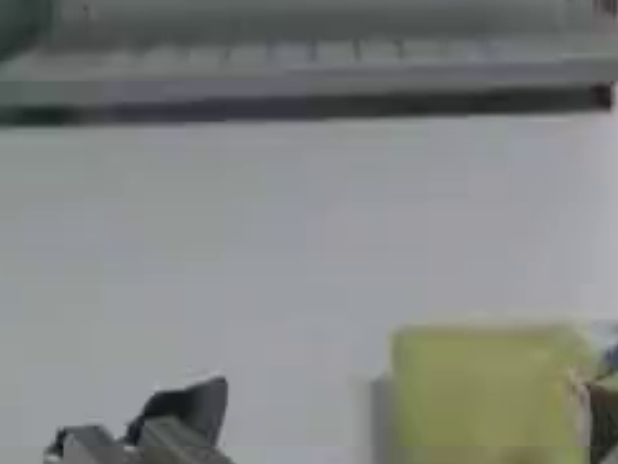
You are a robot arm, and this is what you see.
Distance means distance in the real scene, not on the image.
The distance separating the spot at (8, 373) and the spot at (398, 191) is roughly 237 mm.
The spot at (249, 229) is farther from the camera than the spot at (236, 422) by 145 mm.
Between the spot at (348, 211) and the spot at (8, 373), the greater distance from the camera belongs to the spot at (348, 211).
Looking through the camera, the spot at (398, 191) is about 473 mm away.
The spot at (434, 285) sits 369 mm from the camera.
The spot at (444, 363) has a depth from the camera of 285 mm.
Straight-line distance, the spot at (444, 363) to the spot at (249, 229): 171 mm.
